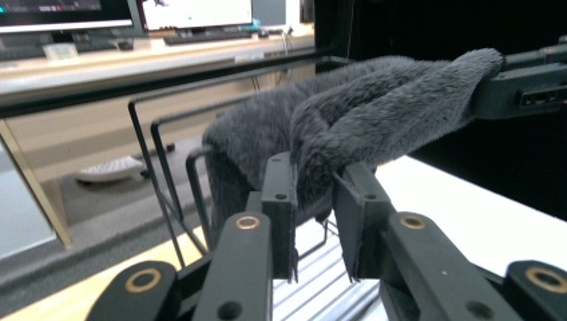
Which lies at the greater depth: the surface at (462,28) or the surface at (383,75)?
=> surface at (462,28)
Which lies at the greater depth: the surface at (233,43) or the surface at (504,166)?
=> surface at (233,43)
Which lies at the greater depth: the surface at (277,300) or the surface at (47,153)?
=> surface at (47,153)
In this picture, how far from the camera is the surface at (48,249)? Give it in cm. Just the number.
=> 120.7
